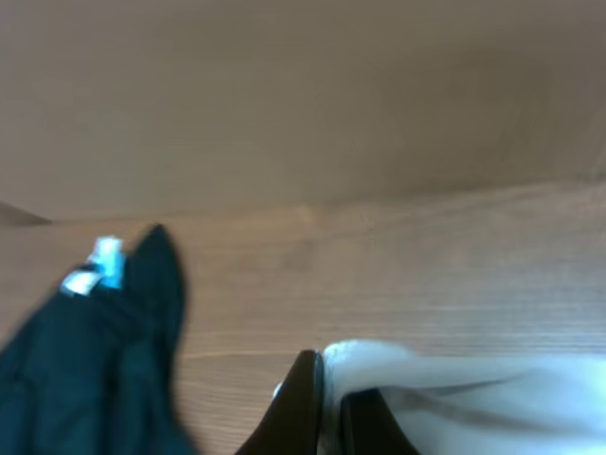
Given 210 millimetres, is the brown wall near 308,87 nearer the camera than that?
no
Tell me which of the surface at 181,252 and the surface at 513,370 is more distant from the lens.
the surface at 181,252
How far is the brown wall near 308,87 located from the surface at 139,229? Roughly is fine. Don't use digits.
three hundred thirty-eight millimetres
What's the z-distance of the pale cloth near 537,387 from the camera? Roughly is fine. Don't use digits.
two hundred eighty-five millimetres
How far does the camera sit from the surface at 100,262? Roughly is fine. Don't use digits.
five hundred seventeen millimetres
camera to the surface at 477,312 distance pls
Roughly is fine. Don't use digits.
three hundred thirty-three millimetres
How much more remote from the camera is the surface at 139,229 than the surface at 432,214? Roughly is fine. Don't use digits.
one hundred thirty-nine millimetres
